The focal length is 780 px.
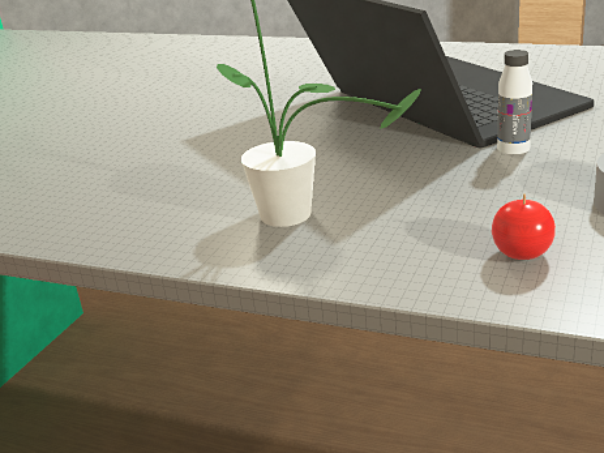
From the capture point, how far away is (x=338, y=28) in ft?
3.645

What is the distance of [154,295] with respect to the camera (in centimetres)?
83.4

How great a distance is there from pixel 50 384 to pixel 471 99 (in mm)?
1389

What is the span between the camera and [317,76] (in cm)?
138.0

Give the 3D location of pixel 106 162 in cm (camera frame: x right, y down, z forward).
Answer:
(-27.1, -8.9, 111.2)

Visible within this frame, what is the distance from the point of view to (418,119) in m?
1.124

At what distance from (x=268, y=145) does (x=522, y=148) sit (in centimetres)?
33.9

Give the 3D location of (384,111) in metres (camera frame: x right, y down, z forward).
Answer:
(0.126, -0.176, 1.191)

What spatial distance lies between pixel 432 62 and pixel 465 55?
1.599 feet

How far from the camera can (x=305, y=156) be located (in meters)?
0.870

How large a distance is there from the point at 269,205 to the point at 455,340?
27.5cm

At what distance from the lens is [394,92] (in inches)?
44.04

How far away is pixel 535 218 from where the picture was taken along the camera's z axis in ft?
2.427

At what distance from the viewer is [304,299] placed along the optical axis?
29.74 inches
